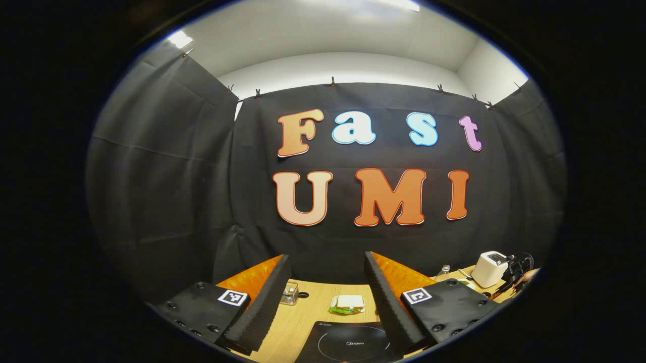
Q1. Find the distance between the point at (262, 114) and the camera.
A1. 78.9 cm

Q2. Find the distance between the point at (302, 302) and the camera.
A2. 48.3 cm

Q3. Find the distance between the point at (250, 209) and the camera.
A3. 75.3 cm

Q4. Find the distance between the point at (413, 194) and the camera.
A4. 62.1 cm

